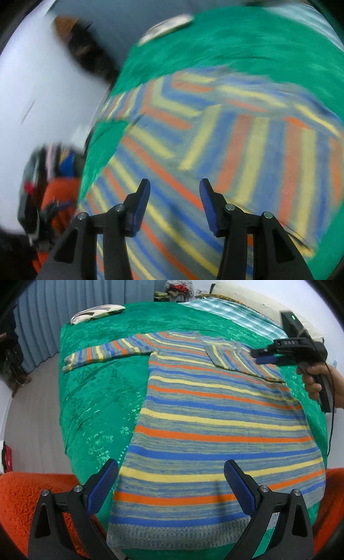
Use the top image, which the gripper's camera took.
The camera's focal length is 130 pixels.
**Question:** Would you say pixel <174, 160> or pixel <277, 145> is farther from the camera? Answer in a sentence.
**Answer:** It would be pixel <174, 160>.

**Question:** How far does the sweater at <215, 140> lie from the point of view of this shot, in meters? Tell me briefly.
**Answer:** About 0.171 meters from the camera.

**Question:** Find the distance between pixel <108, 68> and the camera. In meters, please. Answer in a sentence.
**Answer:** I'd say 1.627 meters.

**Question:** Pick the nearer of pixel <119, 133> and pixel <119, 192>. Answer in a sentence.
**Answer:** It looks like pixel <119, 192> is nearer.

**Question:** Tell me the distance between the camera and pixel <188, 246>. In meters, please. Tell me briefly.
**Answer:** Somewhere near 0.123 meters.

